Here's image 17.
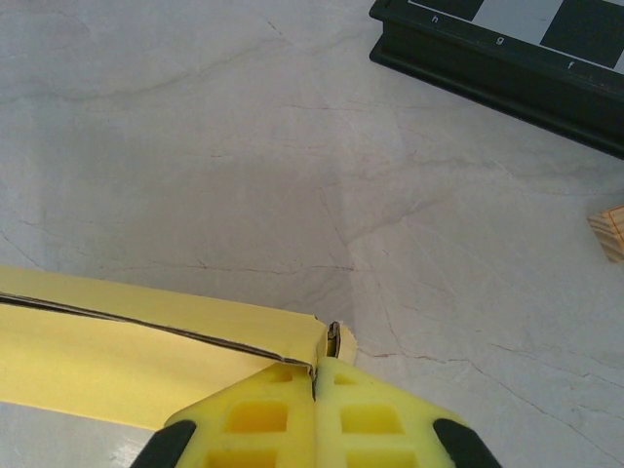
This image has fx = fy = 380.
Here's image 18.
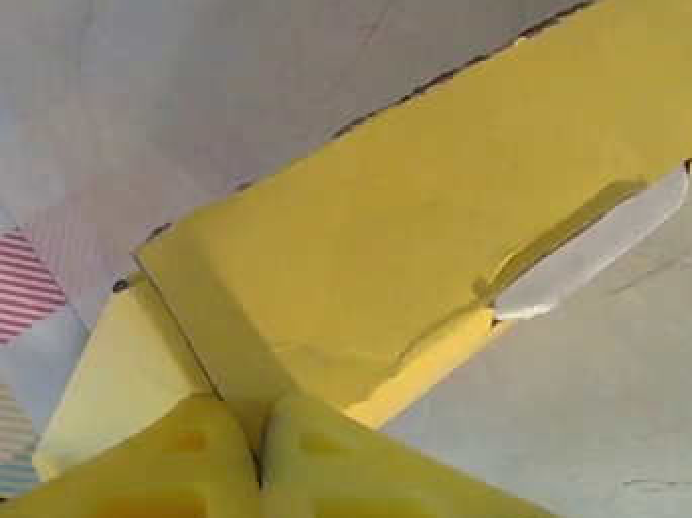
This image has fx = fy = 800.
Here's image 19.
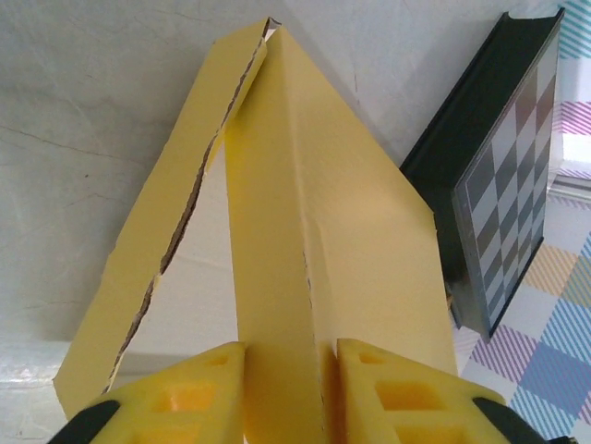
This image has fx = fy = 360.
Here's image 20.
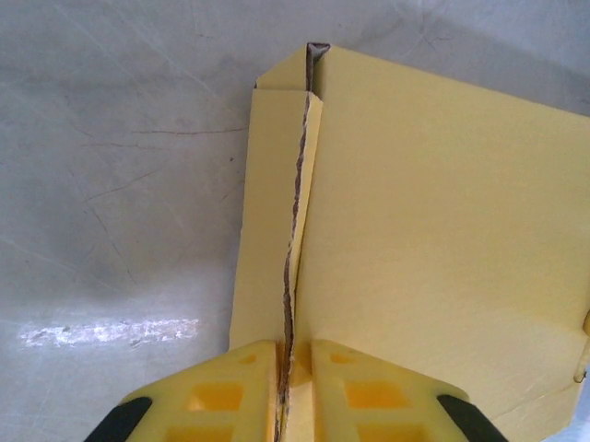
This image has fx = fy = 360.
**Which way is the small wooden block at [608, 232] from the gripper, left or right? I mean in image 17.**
Right

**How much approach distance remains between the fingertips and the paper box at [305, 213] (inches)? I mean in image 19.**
0.8 in

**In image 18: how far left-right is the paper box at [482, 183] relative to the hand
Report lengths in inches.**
1.2 in right

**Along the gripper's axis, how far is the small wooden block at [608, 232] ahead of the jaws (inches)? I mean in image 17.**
5.0 in

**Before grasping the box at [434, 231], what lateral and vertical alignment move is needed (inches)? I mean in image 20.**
1.6 in right; 1.0 in up

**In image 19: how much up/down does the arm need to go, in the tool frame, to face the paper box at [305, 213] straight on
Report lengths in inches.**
1.3 in up

